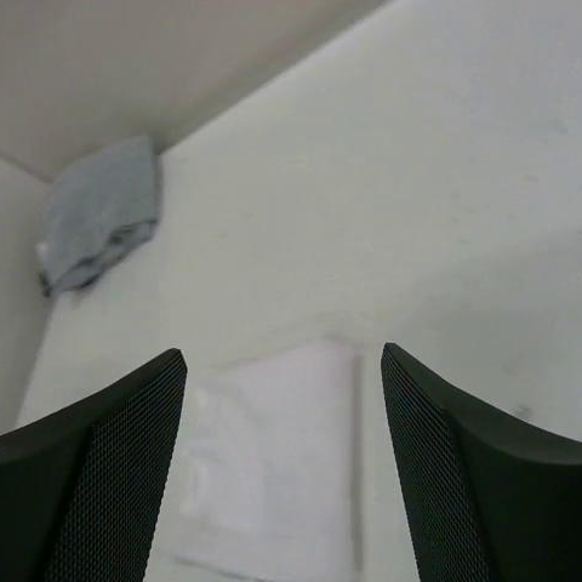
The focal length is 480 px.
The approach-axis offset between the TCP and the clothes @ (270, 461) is 5.3 centimetres.
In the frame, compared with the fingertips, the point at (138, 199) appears higher.
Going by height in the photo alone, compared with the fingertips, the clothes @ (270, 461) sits lower.
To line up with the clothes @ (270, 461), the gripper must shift left.
